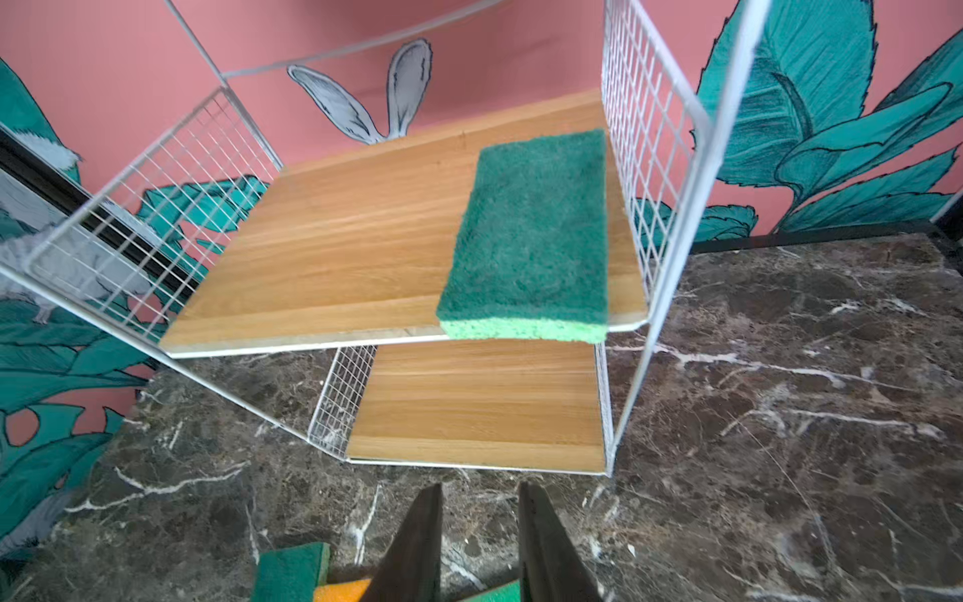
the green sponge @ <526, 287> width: 6.7 centimeters
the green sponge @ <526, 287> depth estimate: 13.3 centimeters
